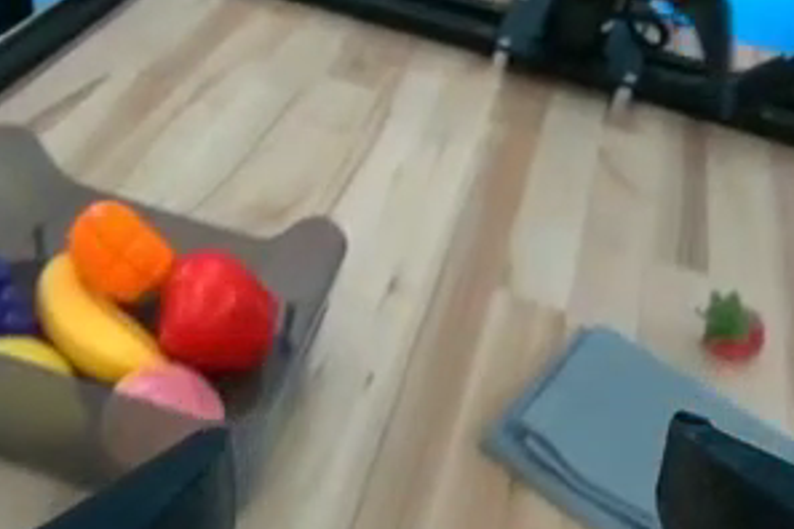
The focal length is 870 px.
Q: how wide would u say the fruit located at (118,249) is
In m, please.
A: About 0.052 metres
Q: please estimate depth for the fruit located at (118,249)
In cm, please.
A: About 41.6 centimetres
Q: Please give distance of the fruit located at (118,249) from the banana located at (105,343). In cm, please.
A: About 4.8 centimetres
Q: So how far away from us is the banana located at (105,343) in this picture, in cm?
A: About 39.7 centimetres
